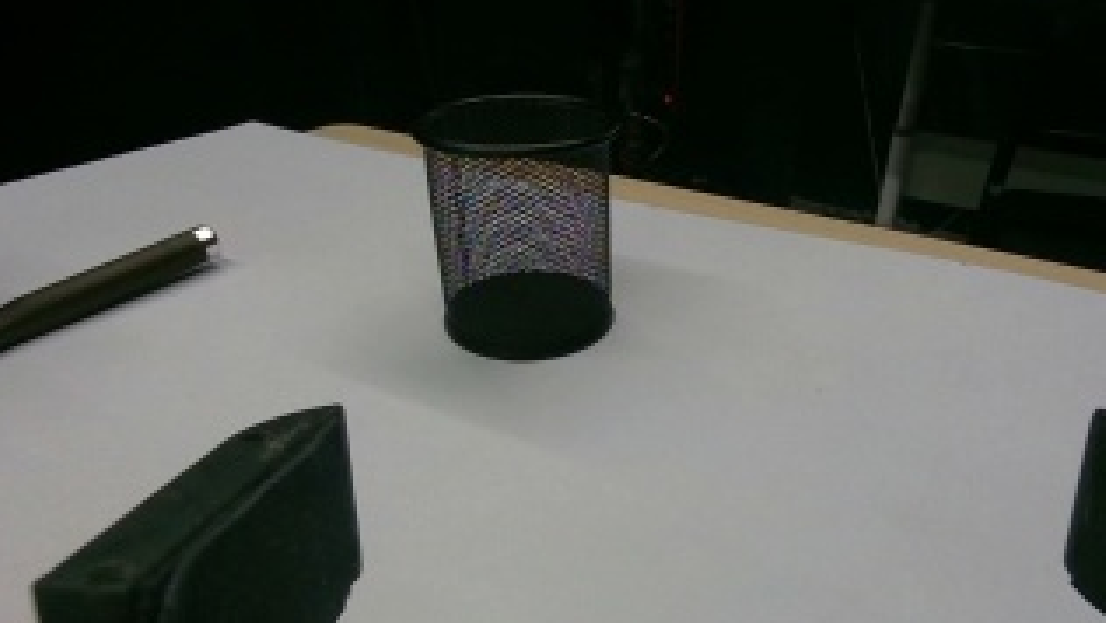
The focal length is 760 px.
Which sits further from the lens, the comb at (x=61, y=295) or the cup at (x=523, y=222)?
comb
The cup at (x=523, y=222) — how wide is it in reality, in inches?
2.9
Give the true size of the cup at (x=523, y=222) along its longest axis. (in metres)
0.126
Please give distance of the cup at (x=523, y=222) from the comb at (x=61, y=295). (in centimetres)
23.4
